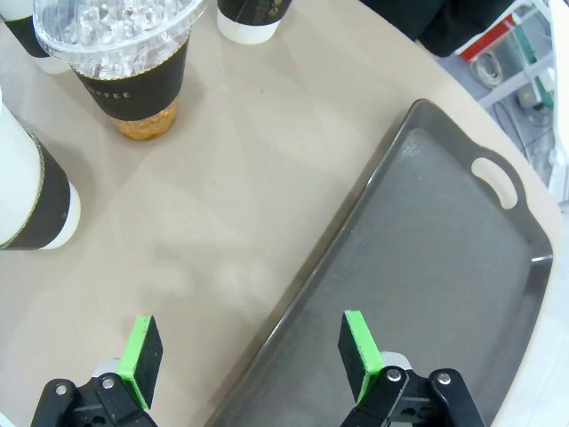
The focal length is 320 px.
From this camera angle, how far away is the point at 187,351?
22.5 cm

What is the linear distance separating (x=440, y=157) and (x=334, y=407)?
0.272 metres

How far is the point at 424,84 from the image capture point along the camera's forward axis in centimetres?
33.3

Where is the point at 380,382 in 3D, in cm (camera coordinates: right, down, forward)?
(3.1, 5.2, 9.2)

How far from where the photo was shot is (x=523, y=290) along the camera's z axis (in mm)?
330

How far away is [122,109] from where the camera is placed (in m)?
0.174

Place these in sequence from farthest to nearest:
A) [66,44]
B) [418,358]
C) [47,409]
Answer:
1. [418,358]
2. [66,44]
3. [47,409]

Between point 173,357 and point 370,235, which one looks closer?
point 173,357

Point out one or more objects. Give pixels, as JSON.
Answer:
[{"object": "clear cup", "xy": [124, 62]}]

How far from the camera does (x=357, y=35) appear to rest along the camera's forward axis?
0.319m

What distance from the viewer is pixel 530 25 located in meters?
1.666

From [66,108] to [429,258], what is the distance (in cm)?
36.7

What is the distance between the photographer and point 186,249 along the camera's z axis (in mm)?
238

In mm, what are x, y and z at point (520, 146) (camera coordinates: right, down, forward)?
(1667, -534, 1808)

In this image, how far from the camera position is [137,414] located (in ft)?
0.248

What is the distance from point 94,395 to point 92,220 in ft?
0.576

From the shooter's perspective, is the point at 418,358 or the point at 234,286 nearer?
the point at 234,286

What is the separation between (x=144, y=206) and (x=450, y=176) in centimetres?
30.2
